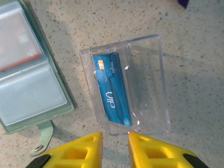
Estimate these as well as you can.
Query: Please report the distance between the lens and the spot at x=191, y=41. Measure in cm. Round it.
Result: It's about 19 centimetres away.
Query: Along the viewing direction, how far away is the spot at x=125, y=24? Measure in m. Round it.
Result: 0.18 metres from the camera.
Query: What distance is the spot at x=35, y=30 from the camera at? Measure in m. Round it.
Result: The depth is 0.18 metres.
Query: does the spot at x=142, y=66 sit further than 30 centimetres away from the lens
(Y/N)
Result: N
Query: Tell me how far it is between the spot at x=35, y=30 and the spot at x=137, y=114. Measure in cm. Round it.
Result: 16 centimetres or so.
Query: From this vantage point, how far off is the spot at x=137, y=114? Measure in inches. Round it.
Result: It's roughly 6 inches from the lens.
